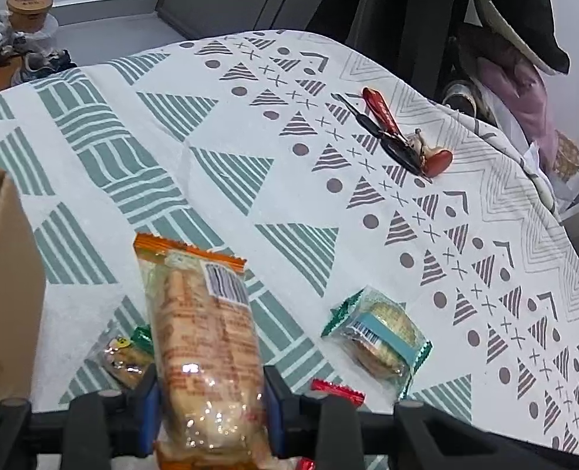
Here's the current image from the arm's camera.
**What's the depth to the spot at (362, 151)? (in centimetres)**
~45.4 centimetres

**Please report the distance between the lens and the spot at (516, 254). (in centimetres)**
~48.8 centimetres

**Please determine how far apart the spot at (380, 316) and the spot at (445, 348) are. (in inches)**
~3.3 inches

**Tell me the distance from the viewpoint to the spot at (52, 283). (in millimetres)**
~227 millimetres

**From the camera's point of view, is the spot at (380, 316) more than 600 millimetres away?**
no

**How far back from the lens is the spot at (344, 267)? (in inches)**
~13.3 inches

